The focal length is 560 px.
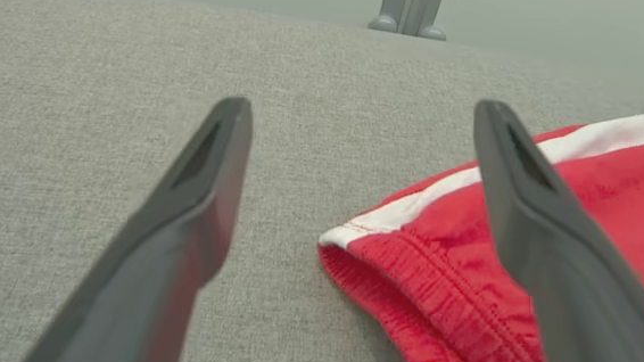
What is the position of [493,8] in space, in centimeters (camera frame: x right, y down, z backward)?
(23.7, -23.7, -72.9)

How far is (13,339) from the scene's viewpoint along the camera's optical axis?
0.205 m

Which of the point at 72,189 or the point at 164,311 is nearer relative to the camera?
the point at 164,311

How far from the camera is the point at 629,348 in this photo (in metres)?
0.065

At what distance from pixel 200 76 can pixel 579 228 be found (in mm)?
283

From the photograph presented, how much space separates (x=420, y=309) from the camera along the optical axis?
0.202 meters

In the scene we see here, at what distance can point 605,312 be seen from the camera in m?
0.069

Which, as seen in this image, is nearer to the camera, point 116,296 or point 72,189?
point 116,296

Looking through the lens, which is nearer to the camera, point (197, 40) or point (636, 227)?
point (636, 227)

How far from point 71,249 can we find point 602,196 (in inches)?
10.01

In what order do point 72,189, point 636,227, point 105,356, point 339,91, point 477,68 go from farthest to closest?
point 477,68 > point 339,91 > point 636,227 > point 72,189 > point 105,356

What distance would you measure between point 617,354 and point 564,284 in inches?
0.44

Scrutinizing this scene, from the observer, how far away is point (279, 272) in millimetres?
241

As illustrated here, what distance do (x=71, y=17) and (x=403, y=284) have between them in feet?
0.961

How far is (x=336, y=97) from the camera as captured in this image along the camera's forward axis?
339 mm

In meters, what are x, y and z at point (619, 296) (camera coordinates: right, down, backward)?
(0.037, 0.014, -0.069)

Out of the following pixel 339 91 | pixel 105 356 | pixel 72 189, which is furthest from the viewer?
pixel 339 91

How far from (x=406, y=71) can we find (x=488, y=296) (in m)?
0.223

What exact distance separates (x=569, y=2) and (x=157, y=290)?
789mm

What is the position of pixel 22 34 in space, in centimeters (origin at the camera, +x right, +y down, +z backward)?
(-18.5, -9.0, -33.8)

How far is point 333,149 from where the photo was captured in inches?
11.86

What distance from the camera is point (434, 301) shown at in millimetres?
196

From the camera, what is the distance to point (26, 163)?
260 mm
